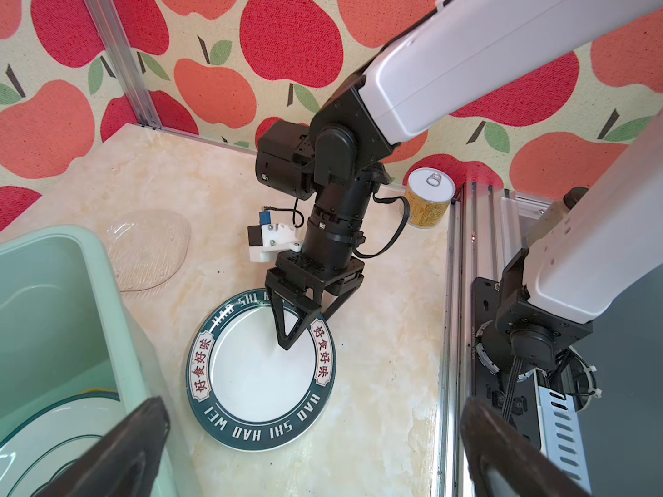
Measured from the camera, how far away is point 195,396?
0.353m

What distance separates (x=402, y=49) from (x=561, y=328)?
269 millimetres

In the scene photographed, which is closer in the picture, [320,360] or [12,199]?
[320,360]

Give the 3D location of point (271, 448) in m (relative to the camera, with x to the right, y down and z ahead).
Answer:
(-0.066, 0.199, 0.330)

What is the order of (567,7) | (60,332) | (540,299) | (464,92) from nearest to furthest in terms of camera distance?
(567,7)
(464,92)
(540,299)
(60,332)

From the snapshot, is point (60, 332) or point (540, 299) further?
point (60, 332)

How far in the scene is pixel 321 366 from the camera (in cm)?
38.5

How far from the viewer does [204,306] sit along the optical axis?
0.423 metres

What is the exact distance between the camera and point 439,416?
1.223 ft

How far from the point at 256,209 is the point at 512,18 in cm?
43.8

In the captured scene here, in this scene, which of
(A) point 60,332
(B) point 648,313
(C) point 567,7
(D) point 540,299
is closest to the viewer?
(C) point 567,7

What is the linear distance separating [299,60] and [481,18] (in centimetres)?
42.7

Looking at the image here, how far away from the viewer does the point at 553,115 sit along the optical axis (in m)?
0.482

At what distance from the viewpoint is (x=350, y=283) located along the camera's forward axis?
1.165 feet

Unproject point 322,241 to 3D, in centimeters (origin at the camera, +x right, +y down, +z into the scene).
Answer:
(-1.1, -0.8, 31.5)

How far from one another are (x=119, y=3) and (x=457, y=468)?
0.859 m

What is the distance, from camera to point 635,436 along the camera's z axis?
14.85 inches

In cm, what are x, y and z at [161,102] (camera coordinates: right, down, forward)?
(-39.8, -31.8, 67.4)

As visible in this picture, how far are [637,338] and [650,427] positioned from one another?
0.110m

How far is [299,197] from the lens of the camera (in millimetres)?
318

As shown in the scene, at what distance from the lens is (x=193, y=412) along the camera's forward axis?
13.41 inches

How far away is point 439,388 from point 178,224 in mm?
451

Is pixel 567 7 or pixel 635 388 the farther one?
pixel 635 388
